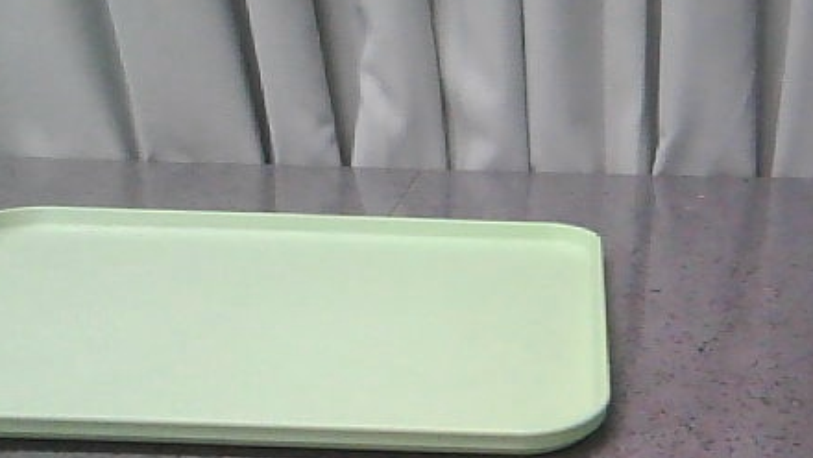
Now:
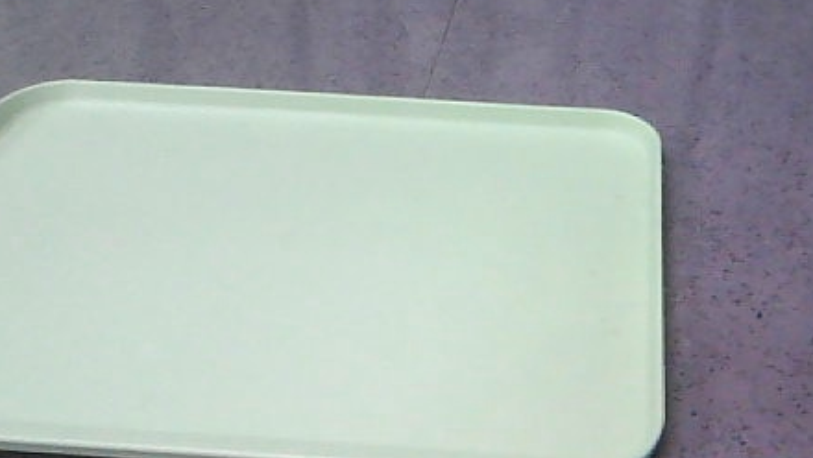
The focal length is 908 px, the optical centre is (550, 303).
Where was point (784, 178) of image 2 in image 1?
[717, 272]
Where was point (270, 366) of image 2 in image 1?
[212, 379]
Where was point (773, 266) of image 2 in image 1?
[712, 321]
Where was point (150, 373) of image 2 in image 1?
[87, 384]
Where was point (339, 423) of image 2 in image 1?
[279, 416]
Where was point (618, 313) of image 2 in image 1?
[564, 346]
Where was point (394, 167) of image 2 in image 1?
[350, 262]
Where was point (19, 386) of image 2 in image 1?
out of view
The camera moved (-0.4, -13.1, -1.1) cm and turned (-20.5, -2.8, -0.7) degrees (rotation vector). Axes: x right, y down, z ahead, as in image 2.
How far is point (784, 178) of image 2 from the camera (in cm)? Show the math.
In image 1: (717, 272)
Lens distortion: small
Without the rotation = (717, 272) rotated by (20.5, 2.8, 0.7) degrees = (782, -72)
Shift in y = -72 - 178 = -250 px
Pixels from centre = -72 - 303 = -375 px
Depth = (focal length * move down - pixels from centre * move ahead) / shift = (908 * (-13.1) - (-375) * (-1.1)) / (-250) = (-11894.8 - 412.5) / (-250) = -12307.3 / (-250) = 49.2 cm
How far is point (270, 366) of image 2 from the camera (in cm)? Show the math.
In image 1: (212, 379)
Lens distortion: small
Without the rotation = (212, 379) rotated by (20.5, 2.8, 0.7) degrees = (252, 45)
Shift in y = 45 - 366 = -321 px
Pixels from centre = 45 - 303 = -258 px
Depth = (focal length * move down - pixels from centre * move ahead) / shift = (908 * (-13.1) - (-258) * (-1.1)) / (-321) = (-11894.8 - 283.8) / (-321) = -12178.6 / (-321) = 37.9 cm
